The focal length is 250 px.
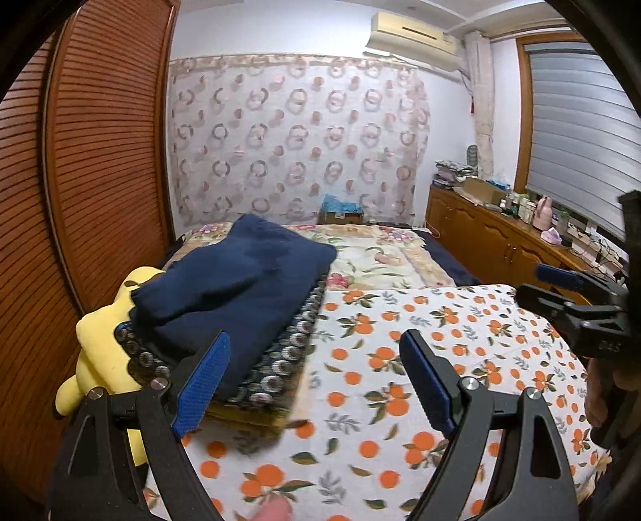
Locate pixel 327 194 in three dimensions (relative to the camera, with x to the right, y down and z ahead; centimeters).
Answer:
(10.1, -64.2, 202.2)

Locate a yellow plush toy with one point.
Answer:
(100, 352)

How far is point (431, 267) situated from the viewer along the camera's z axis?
42.71 inches

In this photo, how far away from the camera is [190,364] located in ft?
0.267

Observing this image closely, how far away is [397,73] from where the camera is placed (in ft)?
5.025

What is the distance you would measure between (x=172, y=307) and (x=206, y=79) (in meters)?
2.110

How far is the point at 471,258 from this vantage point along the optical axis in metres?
1.588

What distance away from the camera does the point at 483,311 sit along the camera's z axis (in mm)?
370

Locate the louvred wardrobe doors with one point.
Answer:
[100,160]

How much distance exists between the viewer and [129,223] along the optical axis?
29.93 inches

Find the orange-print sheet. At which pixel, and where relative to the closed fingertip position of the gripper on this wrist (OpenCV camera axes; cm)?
(380, 340), offset (8.8, 5.9, 18.4)

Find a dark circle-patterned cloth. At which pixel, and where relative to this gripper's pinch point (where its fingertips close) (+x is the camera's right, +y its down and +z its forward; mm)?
[280,360], offset (-29, 41, 69)

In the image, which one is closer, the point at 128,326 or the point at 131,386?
the point at 128,326

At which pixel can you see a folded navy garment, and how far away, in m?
[239,281], 0.247 m

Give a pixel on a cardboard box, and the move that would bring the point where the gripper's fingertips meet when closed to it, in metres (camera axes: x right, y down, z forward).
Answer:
(341,216), offset (0.204, -0.452, 1.753)

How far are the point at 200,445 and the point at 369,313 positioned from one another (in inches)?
11.28

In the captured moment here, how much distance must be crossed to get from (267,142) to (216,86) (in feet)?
2.242

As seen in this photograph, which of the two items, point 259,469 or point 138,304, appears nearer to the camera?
point 259,469

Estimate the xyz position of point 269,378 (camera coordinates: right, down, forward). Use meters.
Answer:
(-0.035, 0.082, 0.175)

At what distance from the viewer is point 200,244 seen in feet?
3.604

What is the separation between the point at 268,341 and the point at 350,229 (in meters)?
1.264

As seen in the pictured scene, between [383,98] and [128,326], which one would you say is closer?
[128,326]

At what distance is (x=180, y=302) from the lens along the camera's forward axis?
209mm
